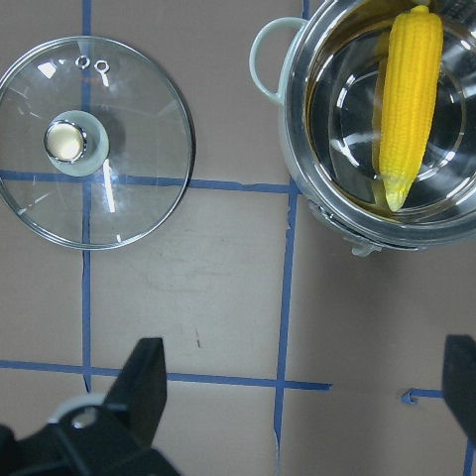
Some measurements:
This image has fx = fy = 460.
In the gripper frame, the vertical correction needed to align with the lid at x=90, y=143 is 2.6 inches up.
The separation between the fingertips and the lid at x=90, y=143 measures 15.7 inches.
